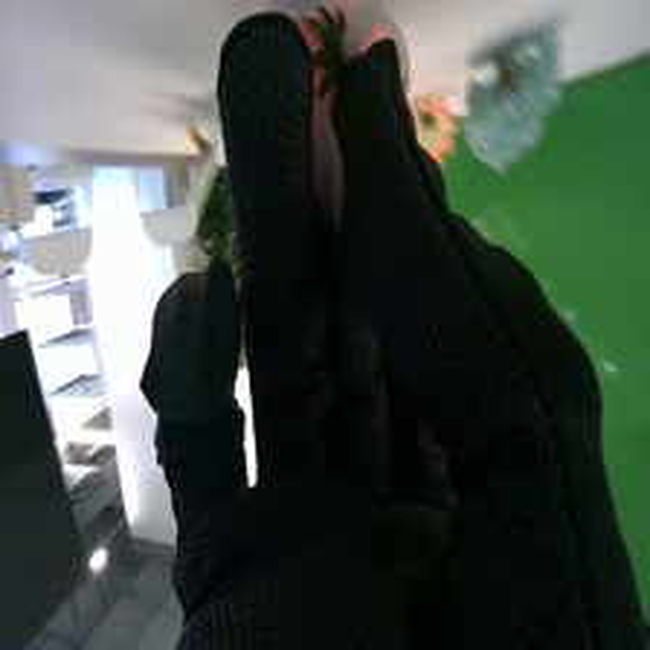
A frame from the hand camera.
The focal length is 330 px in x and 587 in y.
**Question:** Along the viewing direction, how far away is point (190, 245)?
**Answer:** Approximately 121.3 in.

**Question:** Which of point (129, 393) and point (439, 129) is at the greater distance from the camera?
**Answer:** Point (129, 393).

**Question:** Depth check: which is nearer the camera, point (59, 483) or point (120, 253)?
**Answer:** Point (59, 483).

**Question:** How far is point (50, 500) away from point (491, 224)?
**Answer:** Approximately 54.0 in.

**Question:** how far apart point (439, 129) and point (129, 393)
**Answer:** Approximately 143.2 in.

